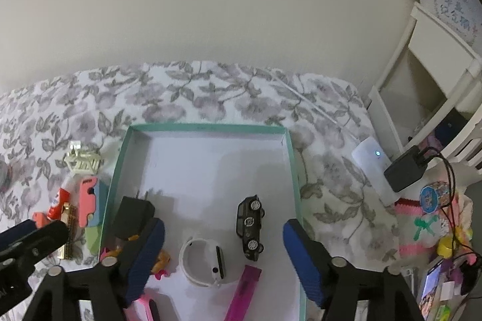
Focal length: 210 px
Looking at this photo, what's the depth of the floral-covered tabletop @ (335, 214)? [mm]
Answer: 250mm
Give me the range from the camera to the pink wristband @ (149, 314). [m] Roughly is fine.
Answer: 0.17m
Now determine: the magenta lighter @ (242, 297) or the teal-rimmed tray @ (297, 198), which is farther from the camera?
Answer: The teal-rimmed tray
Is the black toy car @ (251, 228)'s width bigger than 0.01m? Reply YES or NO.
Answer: YES
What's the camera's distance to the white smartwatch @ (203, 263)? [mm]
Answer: 219mm
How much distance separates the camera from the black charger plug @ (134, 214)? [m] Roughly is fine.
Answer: 0.22m
